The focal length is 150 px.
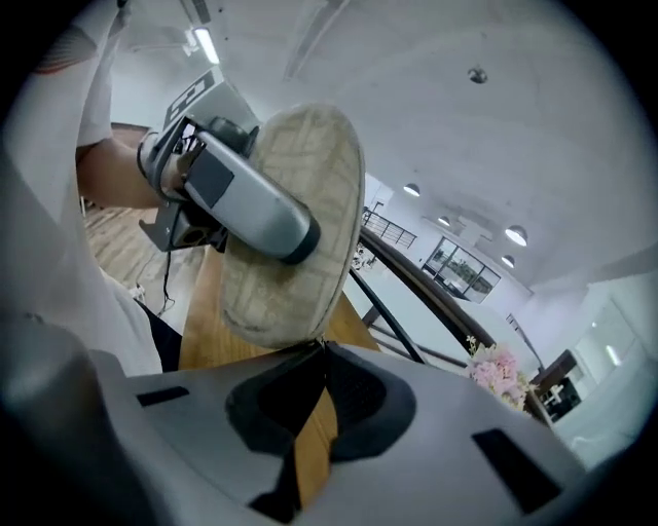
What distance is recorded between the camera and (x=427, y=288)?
473mm

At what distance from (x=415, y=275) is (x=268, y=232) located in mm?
565

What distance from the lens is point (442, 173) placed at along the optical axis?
10.739 feet

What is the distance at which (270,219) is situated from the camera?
0.07 meters

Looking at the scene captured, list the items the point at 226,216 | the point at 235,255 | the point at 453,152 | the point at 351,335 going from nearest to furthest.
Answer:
the point at 226,216
the point at 235,255
the point at 351,335
the point at 453,152

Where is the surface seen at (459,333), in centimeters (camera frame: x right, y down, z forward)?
(38.7, 19.9, 36.1)

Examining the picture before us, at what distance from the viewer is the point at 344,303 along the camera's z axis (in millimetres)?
659

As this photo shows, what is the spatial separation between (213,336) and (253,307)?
0.36 meters

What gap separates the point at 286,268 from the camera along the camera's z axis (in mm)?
90

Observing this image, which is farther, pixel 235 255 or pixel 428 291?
pixel 428 291

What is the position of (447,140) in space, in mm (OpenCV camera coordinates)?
(2499, -2649, 2237)

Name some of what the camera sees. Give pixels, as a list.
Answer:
- case (332, 190)

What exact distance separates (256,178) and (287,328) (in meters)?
0.09

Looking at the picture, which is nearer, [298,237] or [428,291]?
[298,237]

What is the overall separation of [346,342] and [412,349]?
9.94 inches

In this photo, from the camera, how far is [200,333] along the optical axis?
308mm

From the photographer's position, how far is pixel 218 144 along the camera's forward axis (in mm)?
66

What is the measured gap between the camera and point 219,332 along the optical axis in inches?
13.34
